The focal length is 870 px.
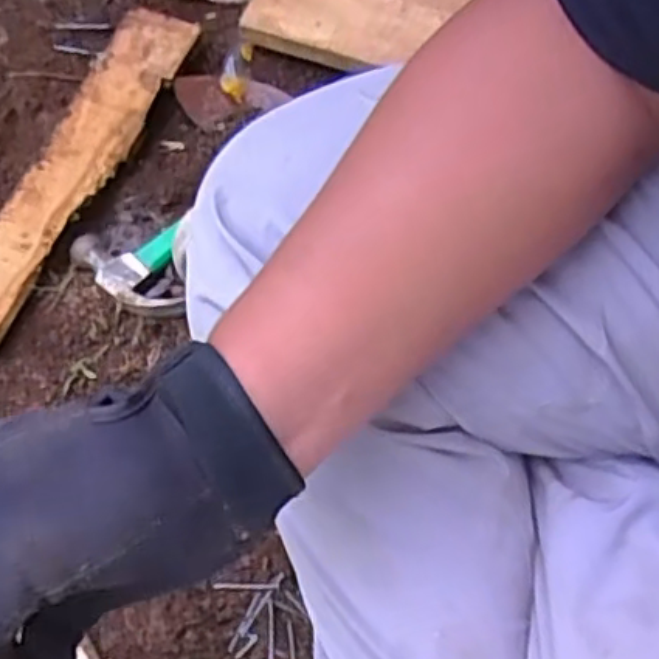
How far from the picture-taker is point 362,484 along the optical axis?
16.22 inches

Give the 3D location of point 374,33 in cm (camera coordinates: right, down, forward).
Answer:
(3.3, -22.9, 66.1)

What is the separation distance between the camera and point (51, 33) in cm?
70.4

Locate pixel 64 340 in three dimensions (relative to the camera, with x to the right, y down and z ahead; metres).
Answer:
(-0.189, 0.007, 0.604)

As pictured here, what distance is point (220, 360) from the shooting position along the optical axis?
30.7 cm

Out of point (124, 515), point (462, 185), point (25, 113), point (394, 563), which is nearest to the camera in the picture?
point (124, 515)

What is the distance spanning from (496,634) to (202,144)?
0.422 metres

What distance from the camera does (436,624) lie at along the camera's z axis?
0.420 meters

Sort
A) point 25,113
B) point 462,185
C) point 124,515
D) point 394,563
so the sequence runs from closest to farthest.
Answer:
point 124,515, point 462,185, point 394,563, point 25,113

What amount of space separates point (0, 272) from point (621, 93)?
42.6 cm

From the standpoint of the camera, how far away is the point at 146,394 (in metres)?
0.294

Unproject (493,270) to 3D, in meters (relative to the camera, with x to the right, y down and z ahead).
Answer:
(0.066, -0.024, 0.356)

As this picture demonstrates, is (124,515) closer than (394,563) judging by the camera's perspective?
Yes

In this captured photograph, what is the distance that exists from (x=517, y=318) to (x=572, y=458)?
0.100 meters

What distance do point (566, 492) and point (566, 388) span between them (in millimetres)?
63

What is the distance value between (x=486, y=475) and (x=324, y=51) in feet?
1.271

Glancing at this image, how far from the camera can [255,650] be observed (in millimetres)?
533

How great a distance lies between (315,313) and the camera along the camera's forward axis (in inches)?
12.43

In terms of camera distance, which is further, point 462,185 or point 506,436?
point 506,436

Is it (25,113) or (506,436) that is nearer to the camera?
(506,436)

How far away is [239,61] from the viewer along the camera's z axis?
69.8cm

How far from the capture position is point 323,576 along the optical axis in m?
0.435

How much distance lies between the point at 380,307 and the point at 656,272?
163mm
